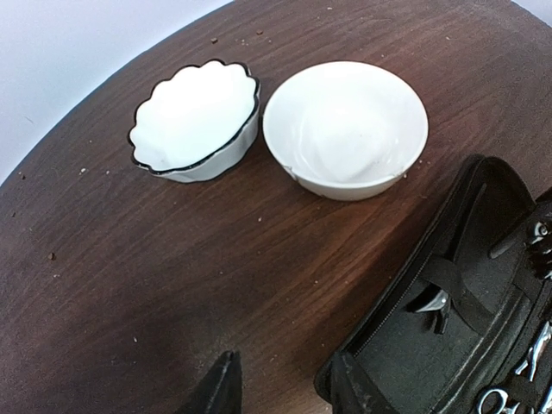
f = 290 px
**Question:** fingers to the plain bowl at [346, 122] how far
**Answer:** Straight-line range from the fingertips to the plain bowl at [346, 122]: 21.0 centimeters.

